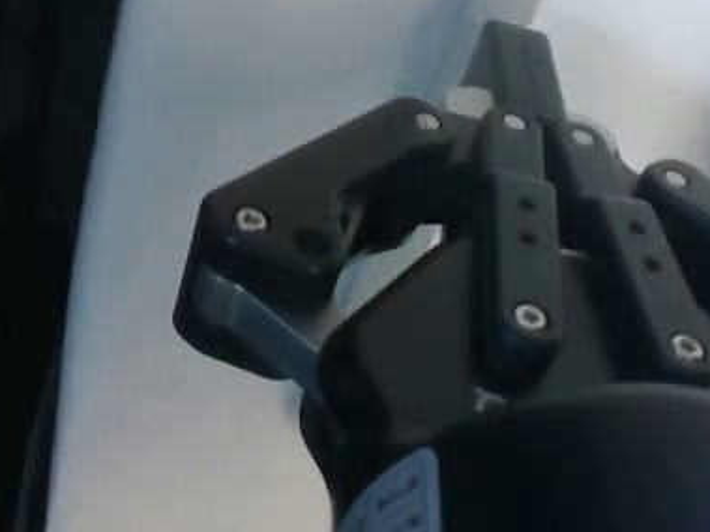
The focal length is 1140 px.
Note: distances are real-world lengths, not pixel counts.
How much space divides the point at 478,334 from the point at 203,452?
296 millimetres

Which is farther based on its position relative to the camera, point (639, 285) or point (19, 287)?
point (19, 287)

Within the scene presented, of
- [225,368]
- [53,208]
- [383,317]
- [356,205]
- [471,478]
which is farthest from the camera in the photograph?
[53,208]

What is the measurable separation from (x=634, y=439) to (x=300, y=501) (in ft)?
1.094

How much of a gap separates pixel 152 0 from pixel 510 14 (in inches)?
3.81

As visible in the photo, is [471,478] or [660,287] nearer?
[471,478]

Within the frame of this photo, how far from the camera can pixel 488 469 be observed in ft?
0.376

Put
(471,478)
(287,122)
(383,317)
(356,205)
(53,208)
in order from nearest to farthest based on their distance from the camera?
(471,478)
(383,317)
(356,205)
(287,122)
(53,208)

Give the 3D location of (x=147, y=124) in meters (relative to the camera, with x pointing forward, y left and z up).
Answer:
(0.335, 0.061, 0.042)

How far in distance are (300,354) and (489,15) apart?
0.536 ft

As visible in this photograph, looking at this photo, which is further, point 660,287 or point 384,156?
point 384,156

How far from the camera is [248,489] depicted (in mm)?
436

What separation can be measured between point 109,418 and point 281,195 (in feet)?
0.911

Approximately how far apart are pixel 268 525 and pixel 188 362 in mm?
88

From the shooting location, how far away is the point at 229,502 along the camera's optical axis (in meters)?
0.442

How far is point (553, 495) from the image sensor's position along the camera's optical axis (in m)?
0.109

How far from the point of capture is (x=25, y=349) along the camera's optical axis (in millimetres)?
1469

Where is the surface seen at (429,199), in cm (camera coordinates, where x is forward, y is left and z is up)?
(19.2, -1.3, 1.1)

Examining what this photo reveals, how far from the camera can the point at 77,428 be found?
0.429 meters

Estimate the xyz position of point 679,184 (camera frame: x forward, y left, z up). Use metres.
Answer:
(0.191, -0.055, 0.014)

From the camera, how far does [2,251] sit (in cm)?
137.0

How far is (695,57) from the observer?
294mm

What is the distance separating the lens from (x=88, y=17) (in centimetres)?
116.7
